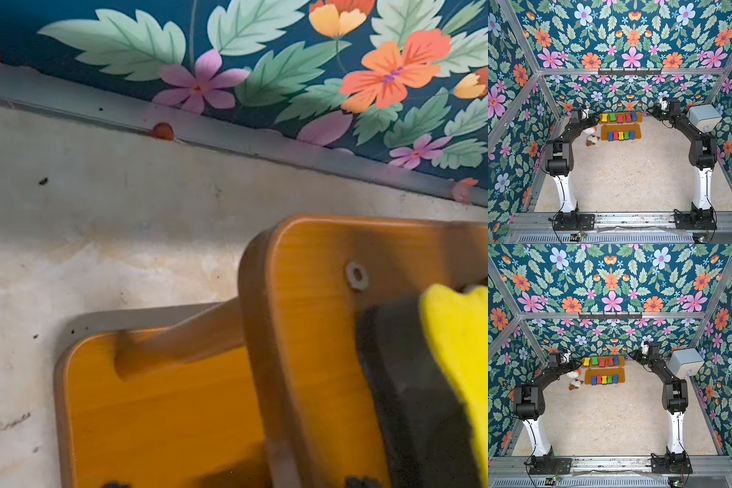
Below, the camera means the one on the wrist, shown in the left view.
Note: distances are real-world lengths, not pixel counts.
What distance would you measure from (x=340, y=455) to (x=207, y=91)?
254 millimetres

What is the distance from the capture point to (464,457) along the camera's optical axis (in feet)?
0.329

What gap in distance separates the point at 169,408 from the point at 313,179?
0.692 ft

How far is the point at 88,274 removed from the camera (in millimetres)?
248

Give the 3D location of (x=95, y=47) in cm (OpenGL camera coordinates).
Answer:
(-7.9, 9.8, -26.0)

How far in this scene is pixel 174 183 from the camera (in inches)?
11.95

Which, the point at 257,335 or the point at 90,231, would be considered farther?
the point at 90,231

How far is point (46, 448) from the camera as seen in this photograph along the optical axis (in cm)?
21.1

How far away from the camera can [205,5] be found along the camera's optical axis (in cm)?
25.1

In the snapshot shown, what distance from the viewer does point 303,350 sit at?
0.109 metres

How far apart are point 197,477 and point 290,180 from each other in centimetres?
20.7

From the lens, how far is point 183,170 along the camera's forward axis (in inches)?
12.27

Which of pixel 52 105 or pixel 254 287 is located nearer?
pixel 254 287

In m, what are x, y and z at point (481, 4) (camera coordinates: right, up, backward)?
(0.148, 0.140, -0.300)

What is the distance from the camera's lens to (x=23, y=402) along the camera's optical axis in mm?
212

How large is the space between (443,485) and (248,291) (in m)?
0.055

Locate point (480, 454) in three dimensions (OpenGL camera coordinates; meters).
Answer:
(0.047, -0.039, -0.099)

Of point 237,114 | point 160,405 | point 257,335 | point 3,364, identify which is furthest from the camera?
point 237,114

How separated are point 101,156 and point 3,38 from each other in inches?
2.83

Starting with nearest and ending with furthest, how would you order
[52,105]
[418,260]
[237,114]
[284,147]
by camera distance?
1. [418,260]
2. [52,105]
3. [237,114]
4. [284,147]

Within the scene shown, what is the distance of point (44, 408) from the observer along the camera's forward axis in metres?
0.215

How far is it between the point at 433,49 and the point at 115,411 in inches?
11.37

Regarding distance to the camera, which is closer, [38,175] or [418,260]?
[418,260]
